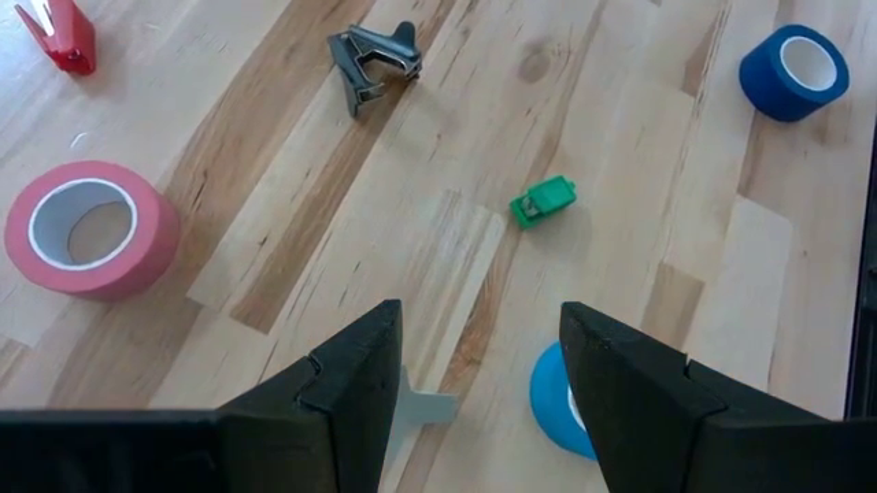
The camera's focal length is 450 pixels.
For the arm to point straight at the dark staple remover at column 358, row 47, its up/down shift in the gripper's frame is 0.079 m up.
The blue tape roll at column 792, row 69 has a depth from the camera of 0.304 m.
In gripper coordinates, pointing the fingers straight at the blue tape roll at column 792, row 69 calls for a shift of 0.233 m right and 0.071 m up.
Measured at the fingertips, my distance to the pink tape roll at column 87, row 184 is 0.202 m.
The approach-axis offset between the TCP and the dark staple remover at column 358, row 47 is 0.181 m.
